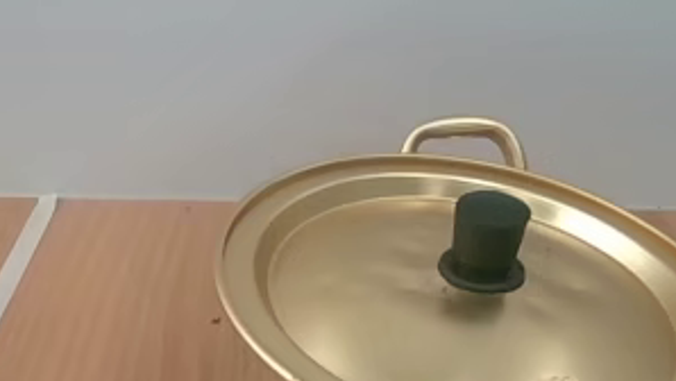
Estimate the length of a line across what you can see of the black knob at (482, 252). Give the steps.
Actual span ≈ 3.2 cm
Opposite edges: (479, 290), (489, 191)
Span in the image = √((489 − 479)² + (290 − 191)²) = 100 px
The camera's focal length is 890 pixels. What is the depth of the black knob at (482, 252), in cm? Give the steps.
Distance = focal length × actual span ÷ span in the image = 890 × 3.2 ÷ 100 = 28.5 cm
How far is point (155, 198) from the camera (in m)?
0.501
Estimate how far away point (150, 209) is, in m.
0.492
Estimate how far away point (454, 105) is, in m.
0.466
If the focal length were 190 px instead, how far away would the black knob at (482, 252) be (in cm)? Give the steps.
Distance = focal length × actual span ÷ span in the image = 190 × 3.2 ÷ 100 = 6.1 cm
